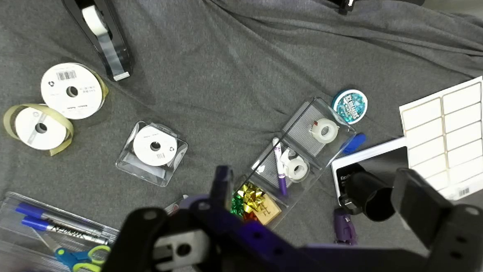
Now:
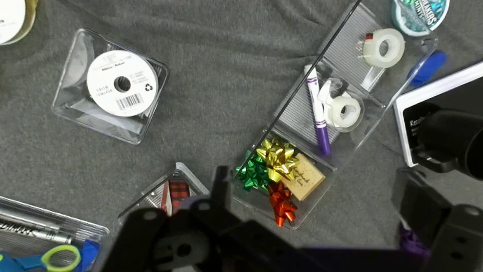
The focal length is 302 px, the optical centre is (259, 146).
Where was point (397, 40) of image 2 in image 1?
[333, 127]
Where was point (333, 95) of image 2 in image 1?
[290, 158]
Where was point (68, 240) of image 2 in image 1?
[105, 242]
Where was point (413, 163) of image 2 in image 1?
[340, 205]
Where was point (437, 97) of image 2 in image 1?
[359, 162]
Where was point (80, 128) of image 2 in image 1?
[123, 171]
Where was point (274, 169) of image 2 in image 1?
[248, 204]
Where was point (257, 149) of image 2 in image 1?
[238, 190]
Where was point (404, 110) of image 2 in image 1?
[337, 169]
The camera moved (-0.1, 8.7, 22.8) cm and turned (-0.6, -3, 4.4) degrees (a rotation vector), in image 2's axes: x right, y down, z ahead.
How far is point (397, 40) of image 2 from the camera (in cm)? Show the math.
Match in image 1: (333, 127)
Lens distortion: small
With the camera's turn undone = (333, 127) rotated by (0.6, 3, -4.4) degrees = (348, 117)
Parallax in y = 117 - 40 = 77 px
Pixels from centre = 117 - 146 = -29 px
Depth = (focal length · move down - pixels from centre · move ahead) / parallax = (302 · 8.7 - (-29) · 22.8) / 77 = (2627.4 - (-661.2)) / 77 = 3288.6 / 77 = 42.7 cm
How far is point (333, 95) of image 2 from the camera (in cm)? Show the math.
Match in image 1: (290, 158)
Lens distortion: small
With the camera's turn undone = (290, 158) rotated by (0.6, 3, -4.4) degrees = (307, 152)
Parallax in y = 152 - 95 = 57 px
Pixels from centre = 152 - 146 = 6 px
Depth = (focal length · move down - pixels from centre · move ahead) / parallax = (302 · 8.7 - 6 · 22.8) / 57 = (2627.4 - 136.8) / 57 = 2490.6 / 57 = 43.7 cm
